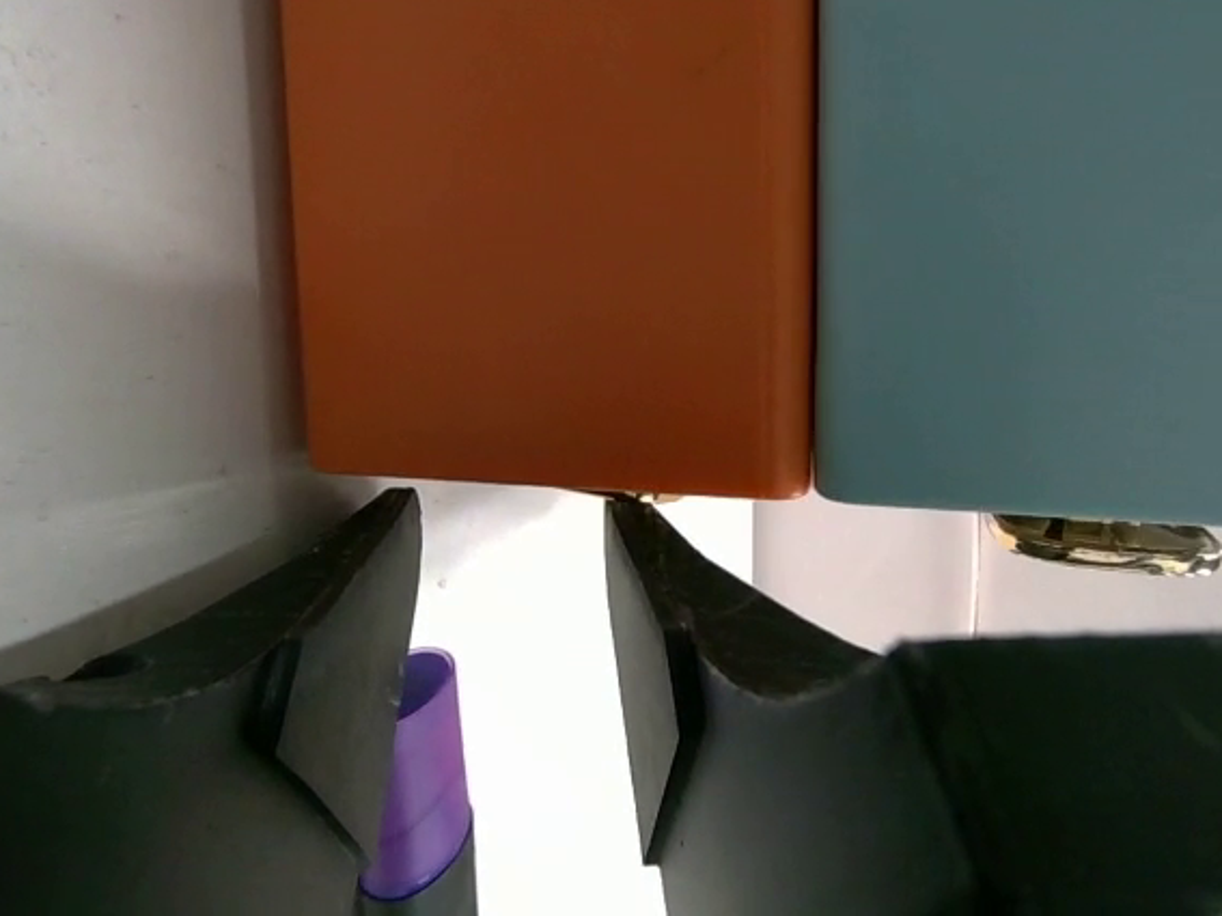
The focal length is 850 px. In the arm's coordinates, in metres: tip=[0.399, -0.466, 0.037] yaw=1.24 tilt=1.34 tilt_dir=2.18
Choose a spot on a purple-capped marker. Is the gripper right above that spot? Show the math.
Purple-capped marker: pixel (425, 863)
Going straight down, the gripper lands at: (408, 499)
Gap right in the image ≈ -0.018 m (measured parallel to the ground, though from here the point appears right of the landing spot)
Gap up in the image ≈ -0.057 m
Image right, in the arm's axes = (cos(yaw), sin(yaw)) = (cos(1.24), sin(1.24)) = (0.325, 0.946)
Image up, in the arm's axes = (-sin(yaw), cos(yaw)) = (-0.946, 0.325)
Move = gap right × image right + gap up × image up = -0.018 × (0.325, 0.946) + (-0.057) × (-0.946, 0.325) = (0.048, -0.036) m
Goal = tip + move = (0.399, -0.466) + (0.048, -0.036) = (0.447, -0.502) m
Distance to move = √(0.048² + (-0.036)²) = 0.060 m
Lined up (within 0.02 m)? 0.060 ≥ 0.02, so no
